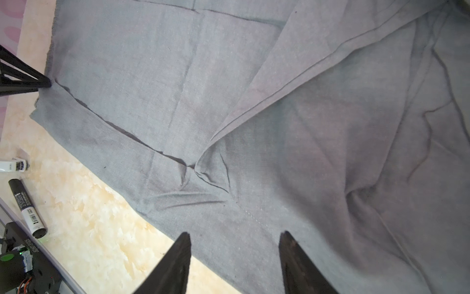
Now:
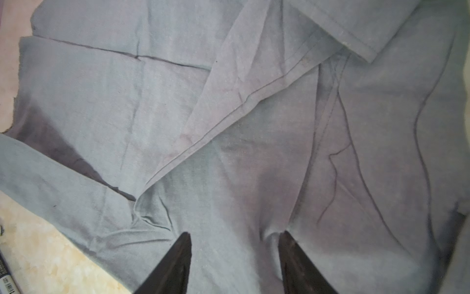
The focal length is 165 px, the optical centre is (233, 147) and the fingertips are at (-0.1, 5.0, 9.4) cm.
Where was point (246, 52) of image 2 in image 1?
[335, 2]
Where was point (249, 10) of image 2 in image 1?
out of view
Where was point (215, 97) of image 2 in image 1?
[295, 48]
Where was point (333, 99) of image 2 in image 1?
[429, 57]
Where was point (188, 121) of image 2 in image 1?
[257, 76]
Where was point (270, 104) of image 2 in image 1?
[355, 59]
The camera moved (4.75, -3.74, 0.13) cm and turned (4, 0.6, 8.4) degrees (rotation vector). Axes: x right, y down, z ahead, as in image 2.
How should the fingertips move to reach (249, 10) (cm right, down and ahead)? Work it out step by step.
In image 1: out of view, so can't triangulate
Depth by eye ≈ 14.9 cm
Right of the camera ≈ 1.4 cm
Down from the camera ≈ -11.6 cm
From the fingertips = (right, down, depth) − fingertips = (1.4, -11.6, 14.9) − (-0.1, 5.0, 9.4) = (1.5, -16.6, 5.5) cm
Is that point where the fingertips would close? no
